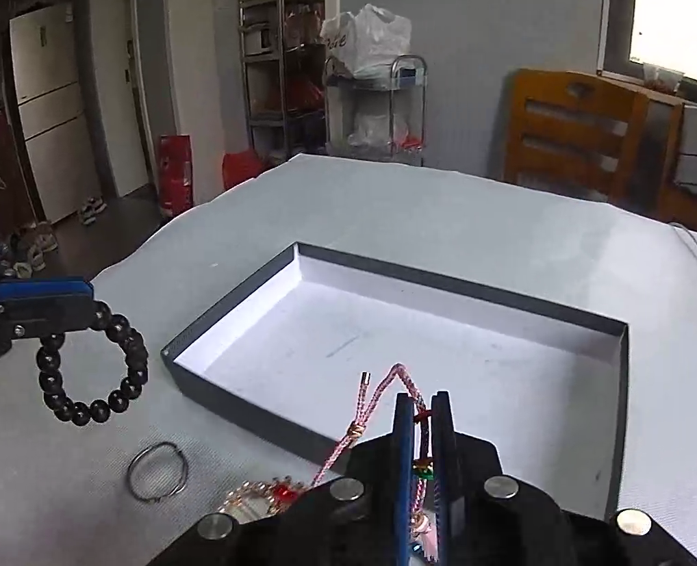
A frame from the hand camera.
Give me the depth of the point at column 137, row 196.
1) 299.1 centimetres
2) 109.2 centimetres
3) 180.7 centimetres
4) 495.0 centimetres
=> 1) 299.1 centimetres
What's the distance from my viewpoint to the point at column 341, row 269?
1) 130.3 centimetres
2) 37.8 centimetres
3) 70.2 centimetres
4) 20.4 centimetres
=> 2) 37.8 centimetres
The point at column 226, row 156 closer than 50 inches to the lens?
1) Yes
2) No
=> 2) No
